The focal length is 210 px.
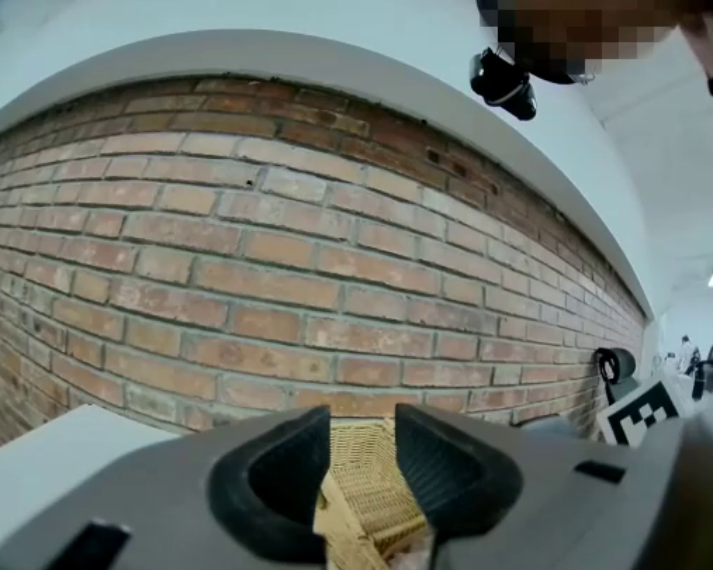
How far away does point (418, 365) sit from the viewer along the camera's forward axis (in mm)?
358

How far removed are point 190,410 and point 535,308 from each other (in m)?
0.79

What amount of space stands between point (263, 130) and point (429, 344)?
50.5 cm

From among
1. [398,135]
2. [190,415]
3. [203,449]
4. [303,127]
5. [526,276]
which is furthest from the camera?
[526,276]

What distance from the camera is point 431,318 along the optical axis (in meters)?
0.38

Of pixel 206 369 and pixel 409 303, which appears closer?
pixel 206 369

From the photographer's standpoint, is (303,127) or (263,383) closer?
(263,383)

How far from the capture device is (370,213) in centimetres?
36.9

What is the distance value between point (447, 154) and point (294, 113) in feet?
1.13

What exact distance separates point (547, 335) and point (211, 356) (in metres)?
0.80

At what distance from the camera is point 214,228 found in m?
0.30

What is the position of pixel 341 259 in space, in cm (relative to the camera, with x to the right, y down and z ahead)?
(-2.5, -4.2, 34.5)

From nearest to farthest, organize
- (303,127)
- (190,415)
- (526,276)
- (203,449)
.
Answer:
(203,449) → (190,415) → (303,127) → (526,276)

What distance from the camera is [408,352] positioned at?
356 millimetres

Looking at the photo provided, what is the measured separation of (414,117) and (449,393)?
2.015 feet

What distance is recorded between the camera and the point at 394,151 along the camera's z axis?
0.40m

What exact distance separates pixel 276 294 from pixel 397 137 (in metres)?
0.40

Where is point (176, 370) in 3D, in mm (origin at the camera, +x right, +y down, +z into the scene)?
(-281, 127, 256)

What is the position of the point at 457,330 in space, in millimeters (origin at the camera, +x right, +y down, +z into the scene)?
(201, 87, 390)

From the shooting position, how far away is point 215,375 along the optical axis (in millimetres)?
272

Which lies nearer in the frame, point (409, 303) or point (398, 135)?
point (409, 303)

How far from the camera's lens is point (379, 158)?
38.8cm

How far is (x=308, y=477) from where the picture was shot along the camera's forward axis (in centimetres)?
6.7
